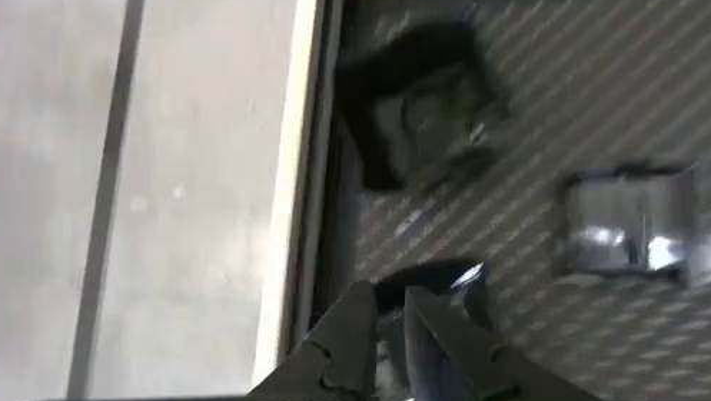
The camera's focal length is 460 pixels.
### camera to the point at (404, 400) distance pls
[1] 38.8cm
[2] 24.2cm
2

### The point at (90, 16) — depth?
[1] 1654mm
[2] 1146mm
1

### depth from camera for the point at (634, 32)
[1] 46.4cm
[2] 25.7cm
2

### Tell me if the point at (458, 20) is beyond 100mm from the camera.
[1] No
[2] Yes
2

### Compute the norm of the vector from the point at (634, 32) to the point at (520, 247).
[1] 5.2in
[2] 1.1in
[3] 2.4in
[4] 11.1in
1

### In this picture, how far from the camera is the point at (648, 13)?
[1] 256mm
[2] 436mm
1

